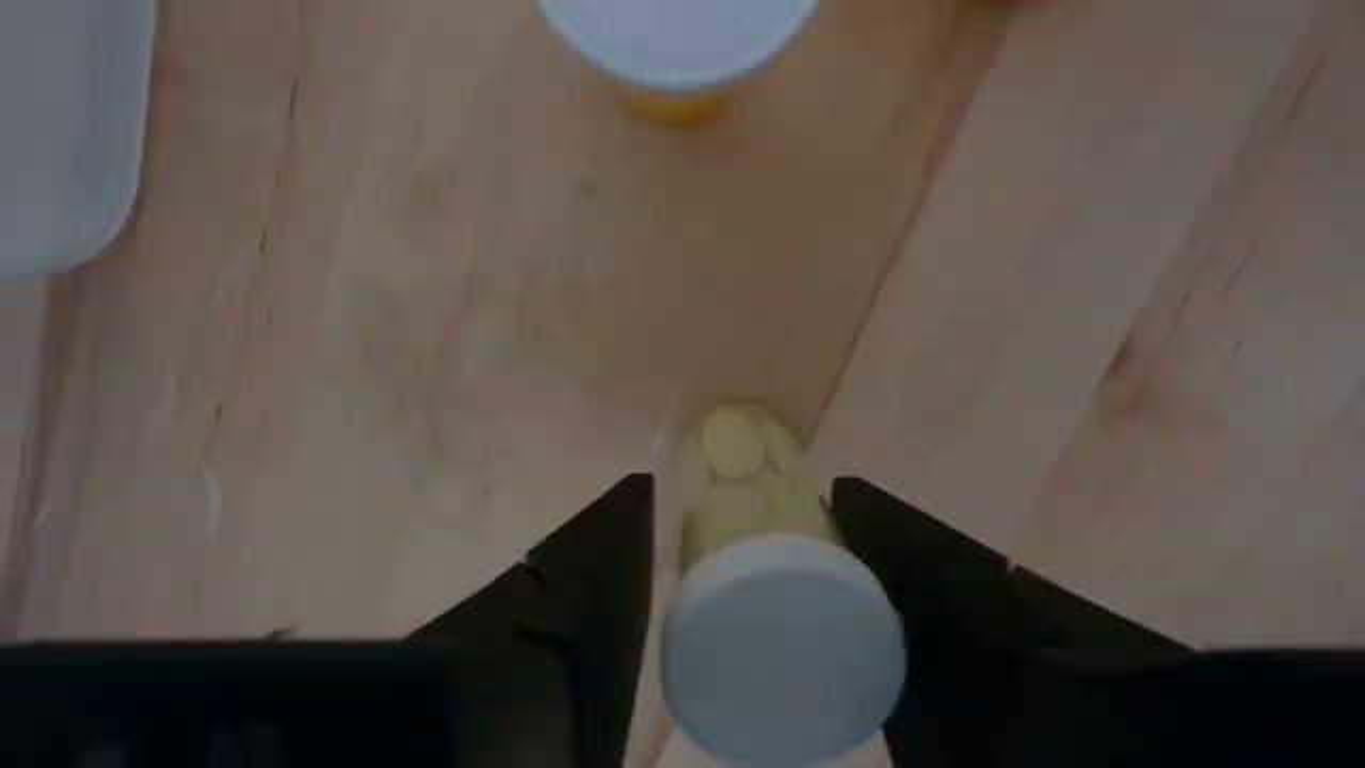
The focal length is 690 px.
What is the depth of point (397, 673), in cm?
3.4
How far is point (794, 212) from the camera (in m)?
0.126
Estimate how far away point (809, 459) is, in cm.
14.2
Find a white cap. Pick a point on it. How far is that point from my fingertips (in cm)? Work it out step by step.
Where the fingertips would meet: at (752, 512), depth ≈ 11.0 cm
White cap: at (783, 641), depth ≈ 7.0 cm
Ahead = object depth − fingertip depth = 7.0 − 11.0 = -4.0 cm
Right of the fingertips ≈ 0.0 cm
Down from the fingertips ≈ 0.6 cm
Straight-line distance = √(ahead² + right² + down²) = √((-4.0)² + 0.0² + 0.6²) = 4.0 cm
